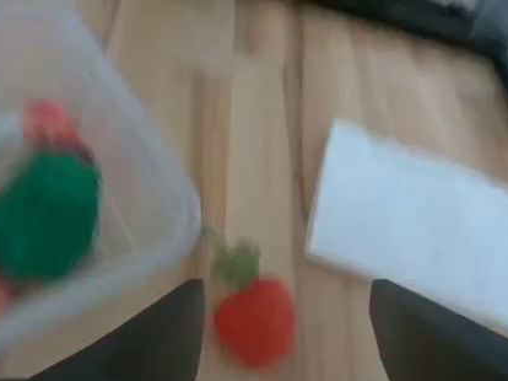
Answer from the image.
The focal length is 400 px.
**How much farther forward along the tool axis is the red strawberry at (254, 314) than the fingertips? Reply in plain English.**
Measured along the approach axis, the fingertips are short of the red strawberry at (254, 314) by 7.1 cm.

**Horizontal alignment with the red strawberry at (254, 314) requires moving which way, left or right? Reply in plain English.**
To grasp the red strawberry at (254, 314), the jaws have to slide left.

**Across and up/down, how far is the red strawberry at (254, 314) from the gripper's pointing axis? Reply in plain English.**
The alignment correction needed for the red strawberry at (254, 314) in the gripper's own frame is 1.1 cm to the left and 5.4 cm down.

